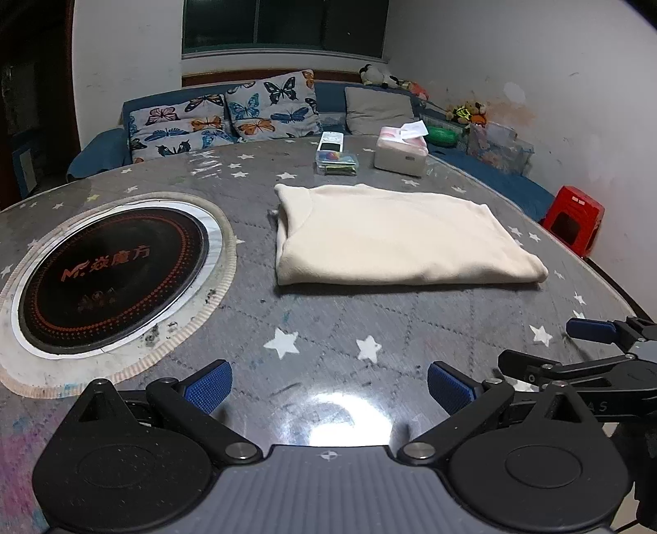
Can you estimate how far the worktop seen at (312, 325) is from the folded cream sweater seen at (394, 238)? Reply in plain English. The Euclidean distance from the folded cream sweater seen at (394, 238) to the worktop seen at (312, 325) measures 11.7 cm.
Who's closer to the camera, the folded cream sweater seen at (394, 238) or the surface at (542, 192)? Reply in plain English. For the folded cream sweater seen at (394, 238) versus the surface at (542, 192), closer to the camera is the folded cream sweater seen at (394, 238).
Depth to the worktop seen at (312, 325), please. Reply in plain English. The distance from the camera to the worktop seen at (312, 325) is 22.4 cm.
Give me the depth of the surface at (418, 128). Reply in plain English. The camera sees the surface at (418, 128) at a depth of 49.6 cm.
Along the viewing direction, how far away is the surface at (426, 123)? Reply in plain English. The distance from the camera to the surface at (426, 123) is 221.6 cm.
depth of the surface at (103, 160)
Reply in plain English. The distance between the lens and the surface at (103, 160) is 100.9 cm.
